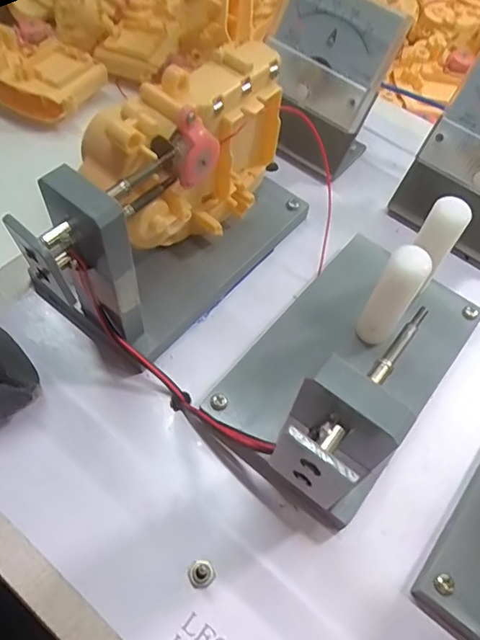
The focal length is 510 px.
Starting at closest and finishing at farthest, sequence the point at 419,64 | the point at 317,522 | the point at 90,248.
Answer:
the point at 90,248 < the point at 317,522 < the point at 419,64

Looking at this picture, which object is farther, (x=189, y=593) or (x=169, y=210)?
(x=169, y=210)

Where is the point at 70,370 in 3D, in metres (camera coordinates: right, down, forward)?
(-0.070, 0.021, 0.212)

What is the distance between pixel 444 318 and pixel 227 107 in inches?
5.12

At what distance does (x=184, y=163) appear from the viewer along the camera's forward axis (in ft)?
0.592

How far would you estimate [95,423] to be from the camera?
0.666 feet

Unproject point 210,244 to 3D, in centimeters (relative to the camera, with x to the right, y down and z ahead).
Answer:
(-1.4, -3.5, 23.7)

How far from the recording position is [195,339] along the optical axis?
0.743 feet

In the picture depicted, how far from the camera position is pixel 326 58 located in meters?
0.257

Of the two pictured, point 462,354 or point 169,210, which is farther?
point 462,354

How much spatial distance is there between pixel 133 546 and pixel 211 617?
0.035m

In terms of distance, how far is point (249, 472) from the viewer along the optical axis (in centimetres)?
19.4

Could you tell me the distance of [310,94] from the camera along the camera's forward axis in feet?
0.859

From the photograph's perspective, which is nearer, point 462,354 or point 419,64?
point 462,354

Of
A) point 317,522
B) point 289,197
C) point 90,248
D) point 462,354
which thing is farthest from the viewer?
point 289,197

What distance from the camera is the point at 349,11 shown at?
24.2 centimetres

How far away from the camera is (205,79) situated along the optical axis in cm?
19.1

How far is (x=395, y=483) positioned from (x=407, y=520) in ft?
0.045

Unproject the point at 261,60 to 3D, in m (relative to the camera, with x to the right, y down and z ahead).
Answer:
(0.009, -0.101, 0.199)

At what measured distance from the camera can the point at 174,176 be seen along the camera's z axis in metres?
0.188

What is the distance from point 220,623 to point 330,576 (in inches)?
1.60

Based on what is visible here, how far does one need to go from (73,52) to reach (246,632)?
1.275ft

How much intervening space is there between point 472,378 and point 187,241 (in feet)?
0.461
